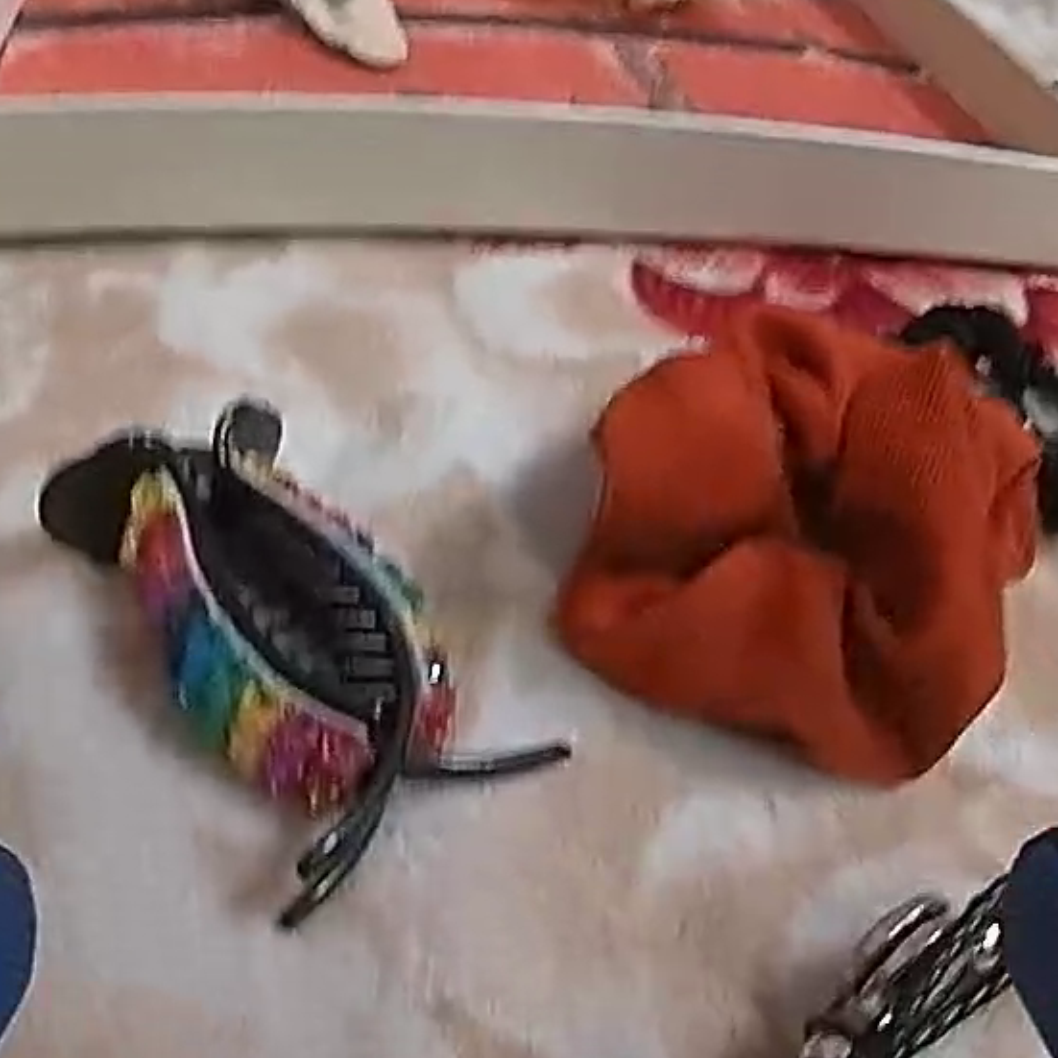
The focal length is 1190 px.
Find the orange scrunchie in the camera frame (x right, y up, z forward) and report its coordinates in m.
0.047, 0.002, 0.181

